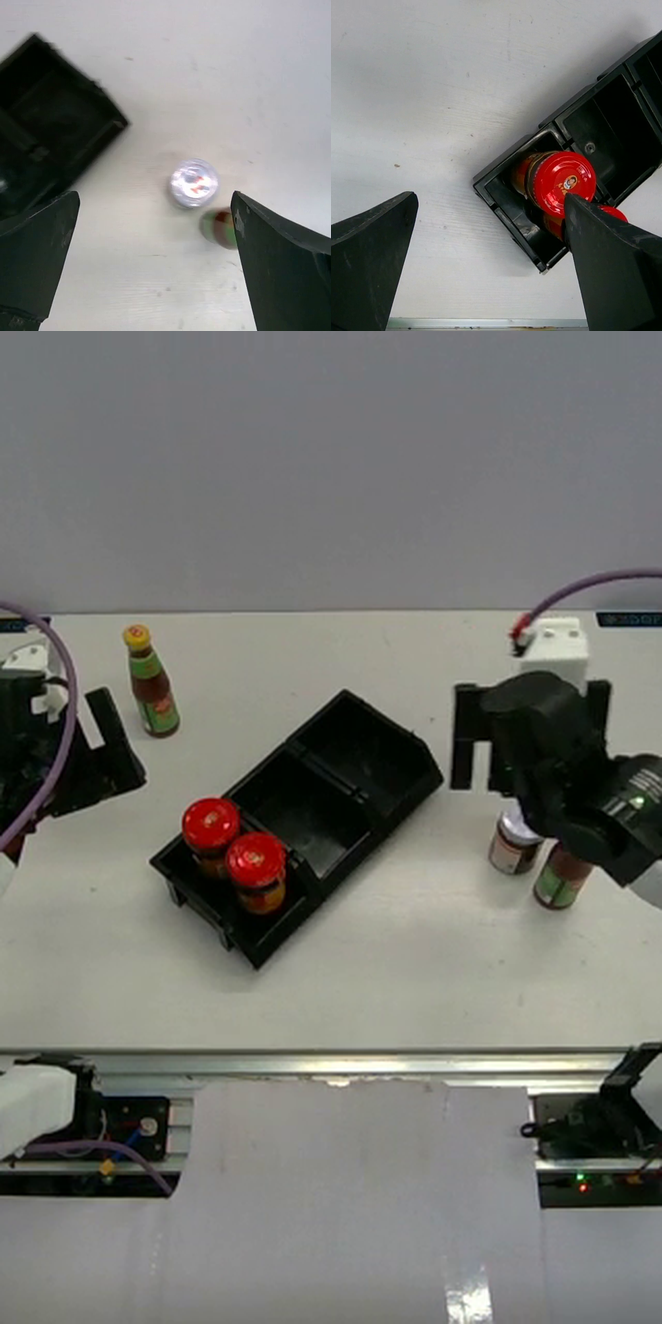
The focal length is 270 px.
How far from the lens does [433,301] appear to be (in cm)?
37.8

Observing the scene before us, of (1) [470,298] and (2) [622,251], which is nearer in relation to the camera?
(2) [622,251]

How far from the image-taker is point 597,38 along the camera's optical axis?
1.345 ft

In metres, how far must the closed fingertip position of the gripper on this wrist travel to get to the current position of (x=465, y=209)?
0.237

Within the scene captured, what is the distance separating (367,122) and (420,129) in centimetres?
6.6

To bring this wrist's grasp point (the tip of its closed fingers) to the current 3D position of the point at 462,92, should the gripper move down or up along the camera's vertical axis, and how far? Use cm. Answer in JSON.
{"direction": "up", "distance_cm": 11.6}

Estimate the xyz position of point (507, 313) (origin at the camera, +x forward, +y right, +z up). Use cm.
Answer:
(40.8, 1.7, -22.6)

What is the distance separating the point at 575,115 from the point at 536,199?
202 mm

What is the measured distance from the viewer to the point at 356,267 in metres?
0.089

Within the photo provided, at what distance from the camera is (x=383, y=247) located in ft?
0.356

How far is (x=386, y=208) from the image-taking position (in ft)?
0.381

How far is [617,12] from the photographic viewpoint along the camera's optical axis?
1.361 feet

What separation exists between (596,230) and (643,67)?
42.9 centimetres

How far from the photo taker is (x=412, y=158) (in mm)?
356

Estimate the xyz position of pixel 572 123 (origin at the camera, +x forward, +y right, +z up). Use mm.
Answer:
(408, 115, 63)

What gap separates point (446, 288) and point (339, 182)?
0.663 ft

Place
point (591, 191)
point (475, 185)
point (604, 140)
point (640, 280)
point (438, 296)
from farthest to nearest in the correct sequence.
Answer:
1. point (604, 140)
2. point (438, 296)
3. point (475, 185)
4. point (591, 191)
5. point (640, 280)

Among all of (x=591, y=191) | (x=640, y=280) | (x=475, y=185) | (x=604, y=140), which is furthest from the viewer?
(x=604, y=140)

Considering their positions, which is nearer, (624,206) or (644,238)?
(644,238)

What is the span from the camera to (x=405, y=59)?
345 millimetres

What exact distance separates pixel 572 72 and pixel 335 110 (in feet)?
1.073

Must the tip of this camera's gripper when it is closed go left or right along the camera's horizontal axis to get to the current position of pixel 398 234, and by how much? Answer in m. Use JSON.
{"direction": "left", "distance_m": 0.041}

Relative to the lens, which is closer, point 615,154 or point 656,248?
point 656,248

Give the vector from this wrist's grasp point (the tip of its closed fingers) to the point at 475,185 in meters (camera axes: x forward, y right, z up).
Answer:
(0.149, -0.019, -0.004)

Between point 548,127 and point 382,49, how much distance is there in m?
0.228

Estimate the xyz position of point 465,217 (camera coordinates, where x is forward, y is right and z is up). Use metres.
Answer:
(0.380, -0.043, -0.073)

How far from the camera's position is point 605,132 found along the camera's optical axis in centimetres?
42.3
